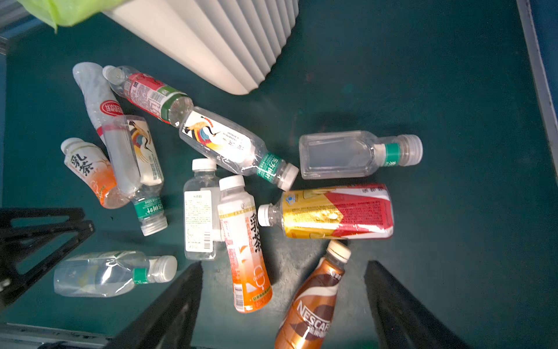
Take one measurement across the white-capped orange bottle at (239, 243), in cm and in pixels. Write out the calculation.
Real span ≈ 5.1 cm
Edge pixels: (226, 246), (260, 240)
Span in pixels = √((260 - 226)² + (246 - 240)²) = 35 px
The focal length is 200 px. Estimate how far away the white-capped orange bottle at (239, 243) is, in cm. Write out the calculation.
Distance from the camera = focal length × real span / span in pixels = 200 × 5.1 / 35 = 29.1 cm
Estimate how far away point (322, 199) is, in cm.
26.0
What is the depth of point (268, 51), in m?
0.293
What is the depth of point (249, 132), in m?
0.315
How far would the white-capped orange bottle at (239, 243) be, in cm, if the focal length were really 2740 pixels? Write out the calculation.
Distance from the camera = focal length × real span / span in pixels = 2740 × 5.1 / 35 = 399.3 cm
